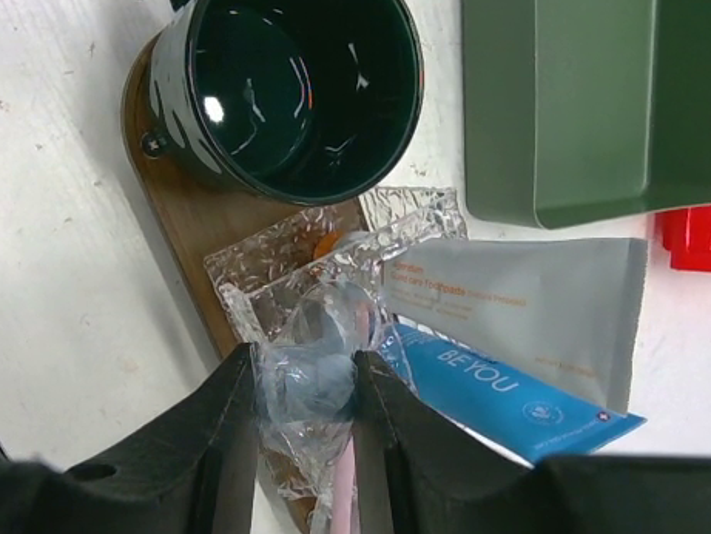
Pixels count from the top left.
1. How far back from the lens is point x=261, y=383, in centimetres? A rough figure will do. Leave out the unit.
13
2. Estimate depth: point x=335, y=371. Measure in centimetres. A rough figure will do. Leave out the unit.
13
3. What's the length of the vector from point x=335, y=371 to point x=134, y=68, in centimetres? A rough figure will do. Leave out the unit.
18
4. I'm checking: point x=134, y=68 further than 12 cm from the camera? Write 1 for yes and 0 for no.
1
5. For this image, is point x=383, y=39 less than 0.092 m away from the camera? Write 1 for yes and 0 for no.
0
